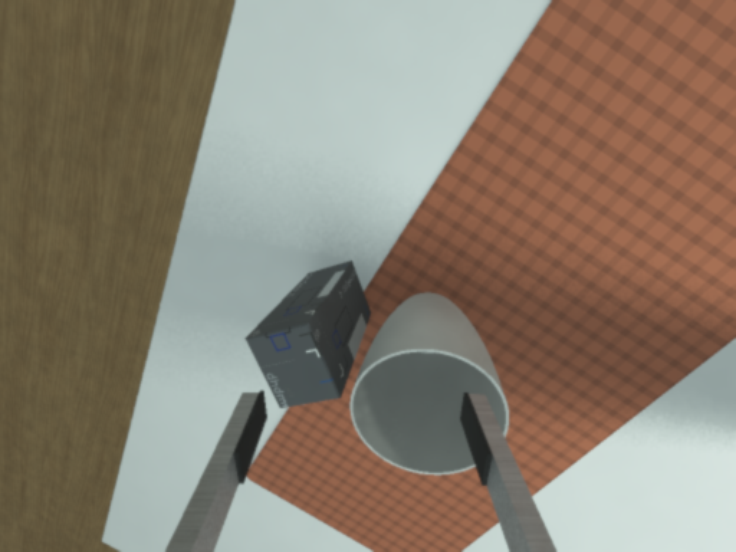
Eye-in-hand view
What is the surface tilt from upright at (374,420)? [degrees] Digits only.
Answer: 2
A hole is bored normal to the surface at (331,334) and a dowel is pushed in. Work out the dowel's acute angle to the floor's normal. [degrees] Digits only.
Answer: 90
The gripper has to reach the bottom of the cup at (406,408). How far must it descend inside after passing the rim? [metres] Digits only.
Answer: 0.09
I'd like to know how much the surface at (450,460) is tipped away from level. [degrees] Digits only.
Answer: 89
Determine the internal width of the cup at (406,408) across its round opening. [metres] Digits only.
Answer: 0.07
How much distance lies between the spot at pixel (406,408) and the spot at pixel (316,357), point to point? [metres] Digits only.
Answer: 0.08
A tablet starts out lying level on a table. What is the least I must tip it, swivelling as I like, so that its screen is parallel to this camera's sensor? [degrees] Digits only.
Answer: 23
